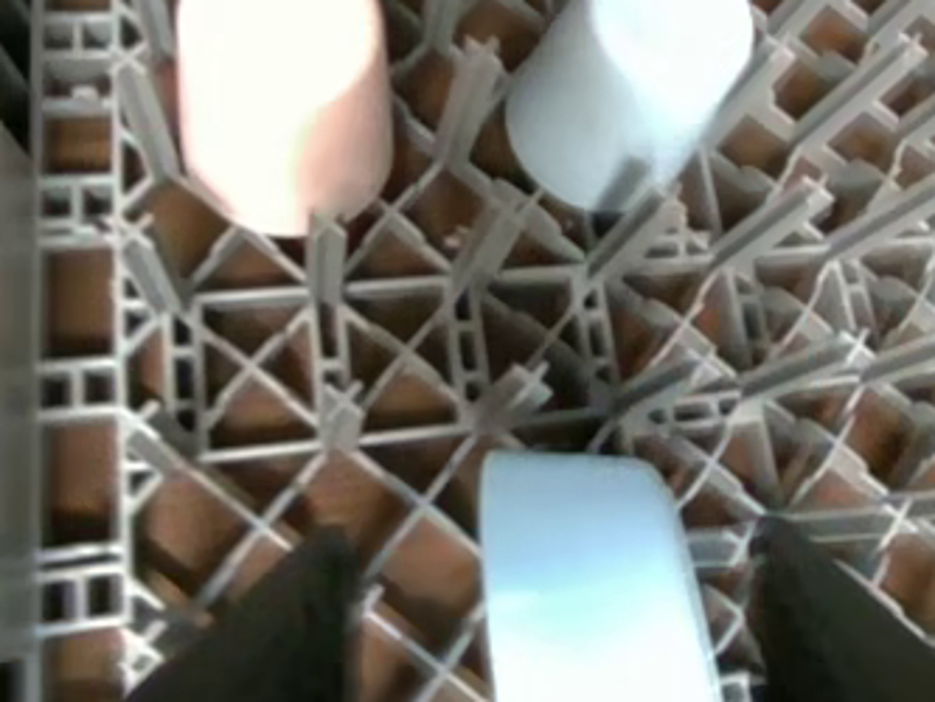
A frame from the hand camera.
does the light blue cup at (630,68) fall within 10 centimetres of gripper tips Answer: No
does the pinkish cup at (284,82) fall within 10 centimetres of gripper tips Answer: No
